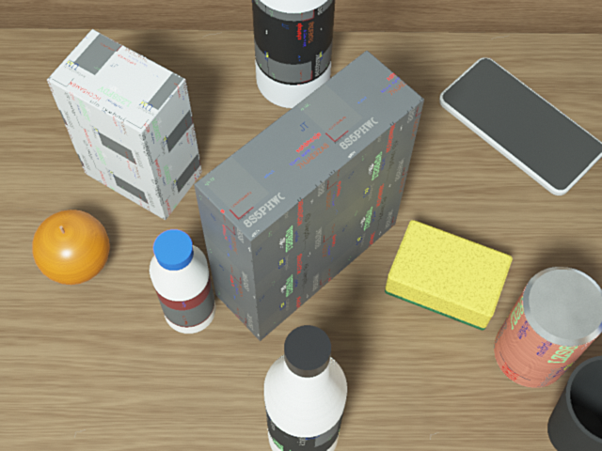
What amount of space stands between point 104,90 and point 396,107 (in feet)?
0.793

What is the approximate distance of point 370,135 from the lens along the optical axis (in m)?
0.676

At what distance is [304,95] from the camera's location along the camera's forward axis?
922 millimetres

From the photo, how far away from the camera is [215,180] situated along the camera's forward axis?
25.92 inches

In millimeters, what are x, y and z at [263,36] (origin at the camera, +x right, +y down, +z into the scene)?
(-34, -174, 852)

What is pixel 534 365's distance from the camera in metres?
0.763

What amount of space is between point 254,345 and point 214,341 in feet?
0.117

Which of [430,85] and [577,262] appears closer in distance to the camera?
[577,262]

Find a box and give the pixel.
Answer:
[308,193]

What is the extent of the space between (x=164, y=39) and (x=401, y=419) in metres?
0.462

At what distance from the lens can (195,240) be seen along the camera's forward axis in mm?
875

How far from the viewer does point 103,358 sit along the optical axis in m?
0.824

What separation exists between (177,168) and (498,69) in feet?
1.145

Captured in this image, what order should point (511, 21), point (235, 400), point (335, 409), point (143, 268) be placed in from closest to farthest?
point (335, 409)
point (235, 400)
point (143, 268)
point (511, 21)

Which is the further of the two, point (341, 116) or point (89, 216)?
point (89, 216)

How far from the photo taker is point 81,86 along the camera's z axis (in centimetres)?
75.8

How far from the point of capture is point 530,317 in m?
0.716

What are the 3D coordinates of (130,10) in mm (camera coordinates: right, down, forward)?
(-360, -453, 1963)
